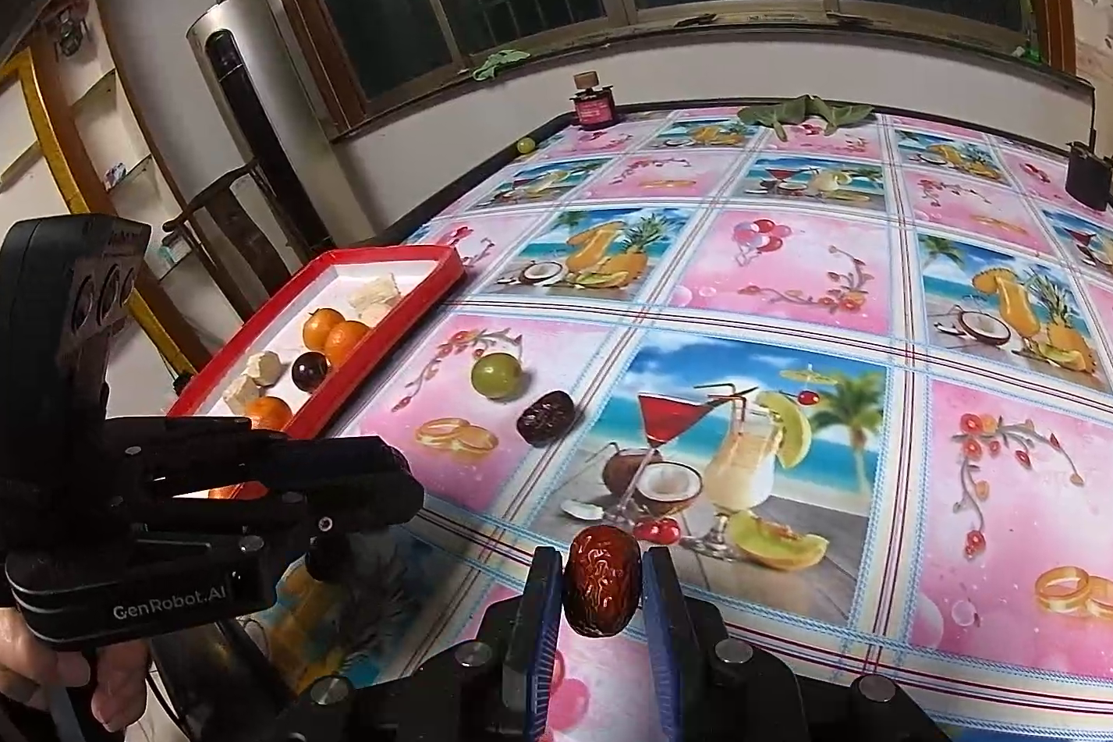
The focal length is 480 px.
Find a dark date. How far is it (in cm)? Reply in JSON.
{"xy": [604, 558], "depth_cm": 11.7}
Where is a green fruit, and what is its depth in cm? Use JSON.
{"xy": [496, 375], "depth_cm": 23.4}
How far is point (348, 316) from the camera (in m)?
0.35
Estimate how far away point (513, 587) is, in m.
0.17
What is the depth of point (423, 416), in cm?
25.4
